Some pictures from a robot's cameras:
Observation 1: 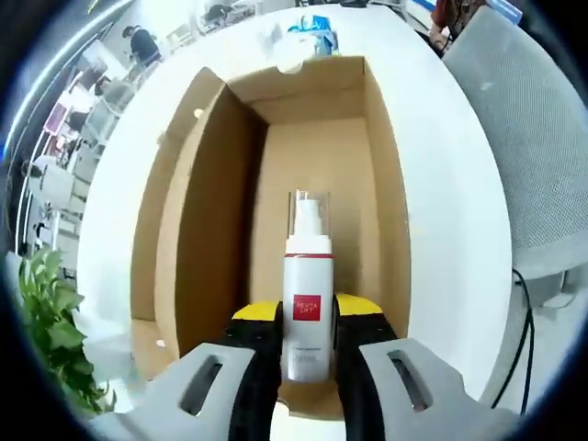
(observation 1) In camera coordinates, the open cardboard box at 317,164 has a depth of 21.5 cm.
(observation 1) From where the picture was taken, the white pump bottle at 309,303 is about 9.6 cm away.
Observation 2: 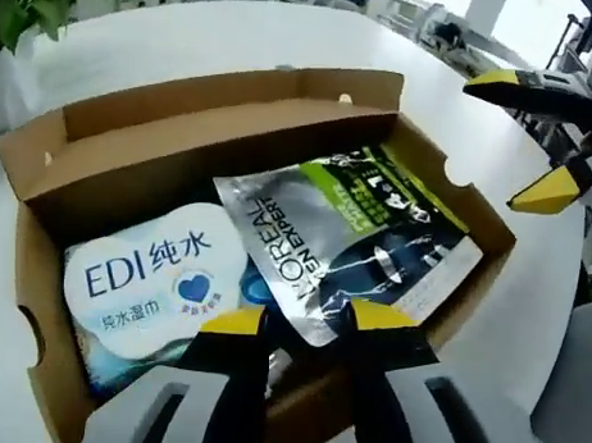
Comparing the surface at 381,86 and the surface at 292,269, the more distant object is the surface at 381,86.
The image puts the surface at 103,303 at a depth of 10.6 cm.
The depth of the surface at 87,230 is 13.2 cm.
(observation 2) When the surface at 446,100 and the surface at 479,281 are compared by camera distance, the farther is the surface at 446,100.
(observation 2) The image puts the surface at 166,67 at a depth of 34.2 cm.
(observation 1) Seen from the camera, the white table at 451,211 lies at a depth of 17.0 cm.
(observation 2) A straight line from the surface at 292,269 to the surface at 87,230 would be 12.8 cm long.
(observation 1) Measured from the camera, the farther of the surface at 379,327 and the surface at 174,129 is the surface at 174,129.
